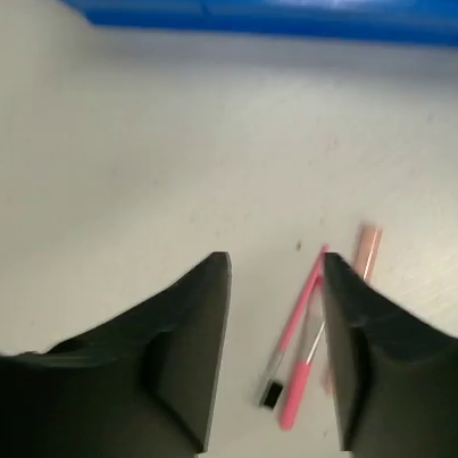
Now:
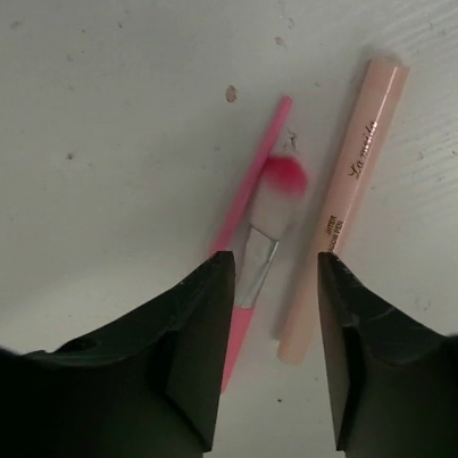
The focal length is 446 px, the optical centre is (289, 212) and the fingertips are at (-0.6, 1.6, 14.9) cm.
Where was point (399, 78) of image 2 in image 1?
[378, 235]
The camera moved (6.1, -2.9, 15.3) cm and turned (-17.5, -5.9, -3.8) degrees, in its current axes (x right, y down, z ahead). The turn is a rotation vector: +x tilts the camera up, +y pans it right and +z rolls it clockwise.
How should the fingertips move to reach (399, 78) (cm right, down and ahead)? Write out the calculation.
In image 1: (378, 235)
Lens distortion: small
Corrected for the turn = (378, 235) rotated by (17.5, 5.9, 3.8) degrees = (434, 103)
Shift in x = 434 - 399 = 35 px
Pixels from centre = 434 - 289 = 145 px
Depth = (focal length * move right - pixels from centre * move ahead) / shift = (446 * 6.1 - 145 * 15.3) / 35 = (2720.6 - 2218.5) / 35 = 502.1 / 35 = 14.3 cm
Right of the camera = (x - centre x) * depth / focal length = (399 - 289) * 14.3 / 446 = 3.5 cm
Down from the camera = (y - centre y) * depth / focal length = (78 - 212) * 14.3 / 446 = -4.3 cm
From the fingertips = (right, down, depth) - fingertips = (3.5, -4.3, 14.3) - (-0.6, 1.6, 14.9) = (4.1, -5.9, -0.6) cm
Would closing now pinch that exact spot? no
